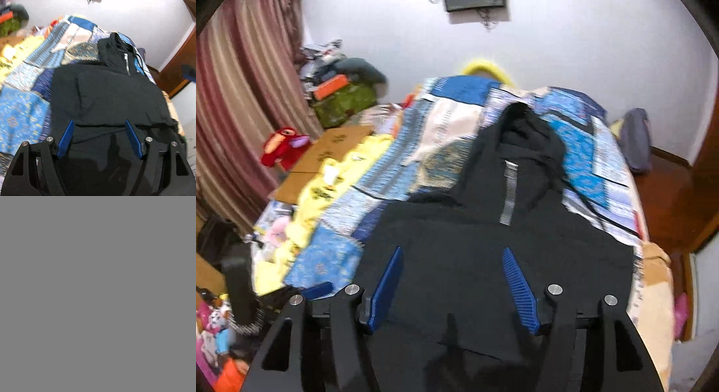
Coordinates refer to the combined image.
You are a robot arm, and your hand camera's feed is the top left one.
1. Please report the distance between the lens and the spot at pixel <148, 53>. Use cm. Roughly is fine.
Approximately 152 centimeters
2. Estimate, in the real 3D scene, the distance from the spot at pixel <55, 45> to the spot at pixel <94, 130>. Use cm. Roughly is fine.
Approximately 50 centimeters
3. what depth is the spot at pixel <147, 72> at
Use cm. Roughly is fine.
Approximately 58 centimeters
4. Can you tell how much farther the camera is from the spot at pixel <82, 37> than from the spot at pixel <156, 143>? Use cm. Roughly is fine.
Approximately 41 centimeters
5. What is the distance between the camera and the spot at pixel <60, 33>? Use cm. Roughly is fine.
Approximately 41 centimeters
